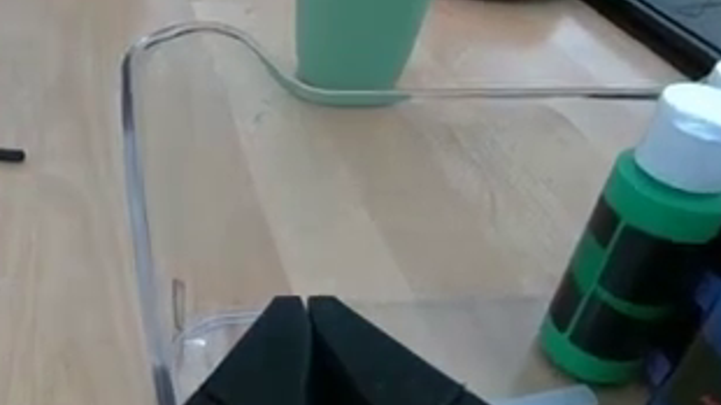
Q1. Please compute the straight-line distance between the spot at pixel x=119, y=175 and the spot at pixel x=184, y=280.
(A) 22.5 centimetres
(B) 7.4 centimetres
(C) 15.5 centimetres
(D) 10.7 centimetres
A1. B

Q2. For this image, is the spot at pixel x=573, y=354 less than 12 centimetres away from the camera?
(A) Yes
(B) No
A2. B

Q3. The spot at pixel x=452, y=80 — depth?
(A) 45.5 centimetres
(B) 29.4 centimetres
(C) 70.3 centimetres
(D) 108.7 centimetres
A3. A

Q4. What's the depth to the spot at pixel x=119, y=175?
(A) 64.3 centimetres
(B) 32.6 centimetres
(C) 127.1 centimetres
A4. B

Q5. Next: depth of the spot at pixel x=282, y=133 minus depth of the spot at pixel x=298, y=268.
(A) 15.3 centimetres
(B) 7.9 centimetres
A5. B

